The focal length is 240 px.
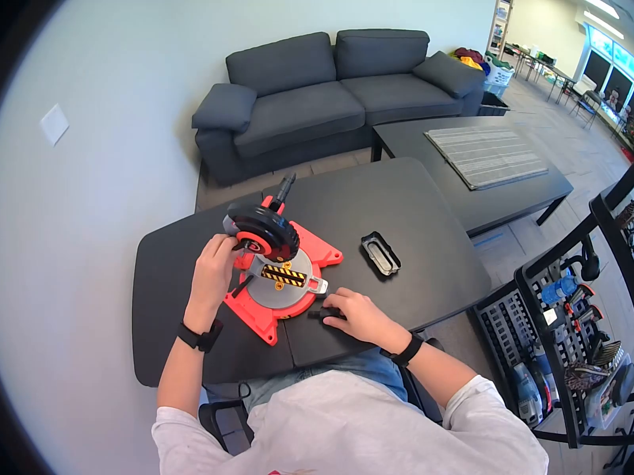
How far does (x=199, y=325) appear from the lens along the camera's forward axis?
0.341 metres

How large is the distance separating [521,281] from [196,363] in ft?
3.058

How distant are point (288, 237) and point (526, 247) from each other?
4.960ft

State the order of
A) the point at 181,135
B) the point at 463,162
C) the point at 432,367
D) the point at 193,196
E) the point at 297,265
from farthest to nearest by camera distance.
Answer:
the point at 193,196 > the point at 181,135 > the point at 463,162 > the point at 297,265 > the point at 432,367

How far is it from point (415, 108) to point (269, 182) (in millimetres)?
1070

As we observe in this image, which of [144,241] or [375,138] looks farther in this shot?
[375,138]

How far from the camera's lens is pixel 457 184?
2.971 feet

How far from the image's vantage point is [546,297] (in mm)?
522

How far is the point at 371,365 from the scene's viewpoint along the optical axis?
0.468 m

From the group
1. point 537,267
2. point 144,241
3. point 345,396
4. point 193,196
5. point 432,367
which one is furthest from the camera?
point 193,196

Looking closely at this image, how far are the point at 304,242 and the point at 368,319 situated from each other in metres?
0.222

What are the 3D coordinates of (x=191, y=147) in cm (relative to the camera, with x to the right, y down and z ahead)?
(-70.8, -49.1, 116.1)

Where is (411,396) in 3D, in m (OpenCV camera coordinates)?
(0.233, 0.416, 0.498)

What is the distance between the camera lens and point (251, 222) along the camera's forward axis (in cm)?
37.4

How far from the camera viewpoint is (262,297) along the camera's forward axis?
1.575 ft

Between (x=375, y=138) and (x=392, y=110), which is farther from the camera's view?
(x=392, y=110)

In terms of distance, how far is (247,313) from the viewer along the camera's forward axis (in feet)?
1.539

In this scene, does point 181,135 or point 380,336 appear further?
point 181,135

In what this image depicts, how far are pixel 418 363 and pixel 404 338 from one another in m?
0.053

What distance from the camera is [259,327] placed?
458 millimetres

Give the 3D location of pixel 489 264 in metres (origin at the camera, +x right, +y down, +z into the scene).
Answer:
(0.934, 0.149, 1.087)

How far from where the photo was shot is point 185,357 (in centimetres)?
30.8

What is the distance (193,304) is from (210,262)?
8.0 centimetres
